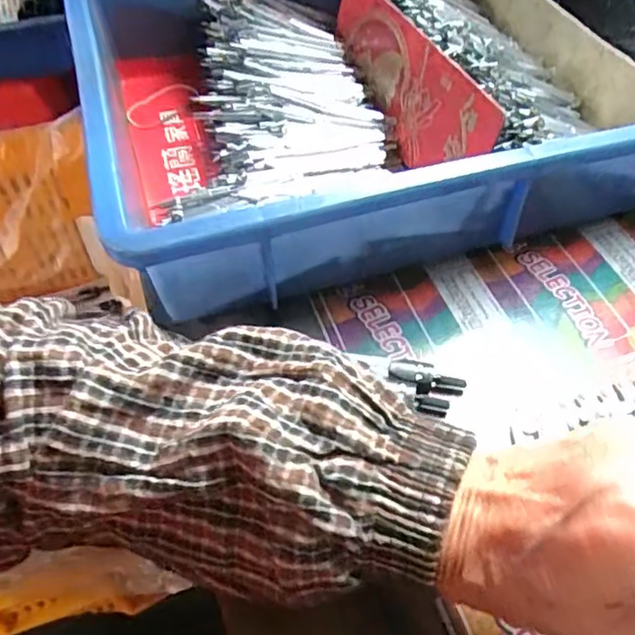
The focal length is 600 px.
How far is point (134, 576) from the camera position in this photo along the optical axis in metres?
0.642

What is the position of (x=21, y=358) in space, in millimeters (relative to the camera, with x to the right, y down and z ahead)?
(-105, 14, 235)

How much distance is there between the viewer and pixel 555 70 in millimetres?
413

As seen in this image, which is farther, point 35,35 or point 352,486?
point 35,35

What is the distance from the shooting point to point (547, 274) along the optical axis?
36.2 cm

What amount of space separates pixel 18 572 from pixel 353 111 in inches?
21.27

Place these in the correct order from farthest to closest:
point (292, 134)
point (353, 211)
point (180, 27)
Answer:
point (180, 27) → point (292, 134) → point (353, 211)

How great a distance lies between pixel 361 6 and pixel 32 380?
1.186ft

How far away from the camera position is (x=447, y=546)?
0.188 m

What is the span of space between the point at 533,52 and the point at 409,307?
0.241 meters

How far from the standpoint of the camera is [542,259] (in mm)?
368

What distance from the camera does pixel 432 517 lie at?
0.191 meters

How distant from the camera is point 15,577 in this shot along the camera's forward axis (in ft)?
2.080

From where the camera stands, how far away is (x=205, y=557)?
0.223 m

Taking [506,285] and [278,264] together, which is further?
[506,285]

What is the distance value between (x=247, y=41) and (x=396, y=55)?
0.108 m

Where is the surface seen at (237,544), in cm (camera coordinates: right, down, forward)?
(-2.6, 7.8, 21.5)

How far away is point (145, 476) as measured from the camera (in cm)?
21.8

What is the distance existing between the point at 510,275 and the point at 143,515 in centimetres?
24.8

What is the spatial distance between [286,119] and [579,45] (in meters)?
0.210

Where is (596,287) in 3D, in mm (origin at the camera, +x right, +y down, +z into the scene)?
(173, -19, 356)

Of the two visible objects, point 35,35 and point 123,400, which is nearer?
point 123,400

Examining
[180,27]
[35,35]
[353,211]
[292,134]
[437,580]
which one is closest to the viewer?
[437,580]
